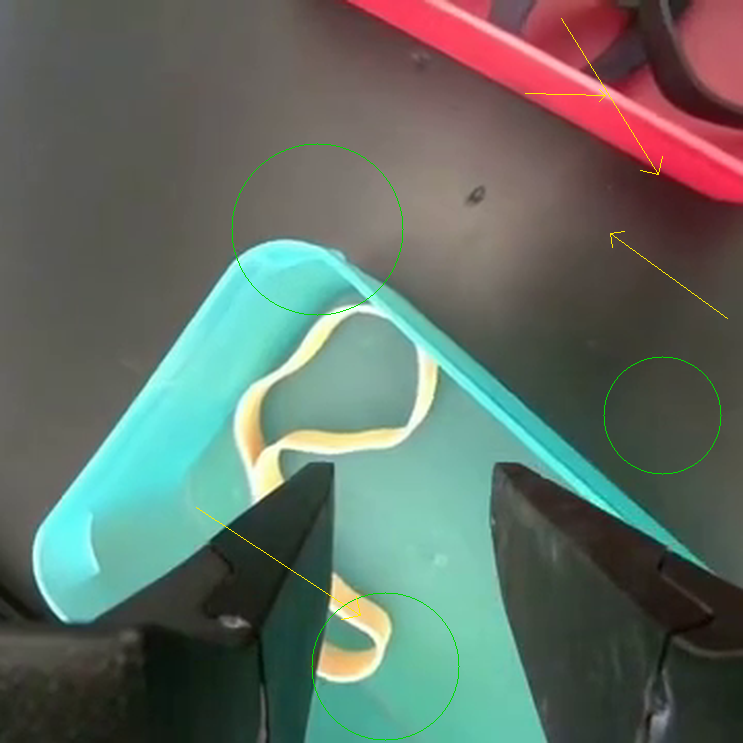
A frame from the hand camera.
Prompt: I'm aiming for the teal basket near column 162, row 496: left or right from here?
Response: Left

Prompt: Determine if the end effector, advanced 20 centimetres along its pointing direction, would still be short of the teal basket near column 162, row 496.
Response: No

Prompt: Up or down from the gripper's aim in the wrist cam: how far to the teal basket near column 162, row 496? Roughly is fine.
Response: Down 6 centimetres

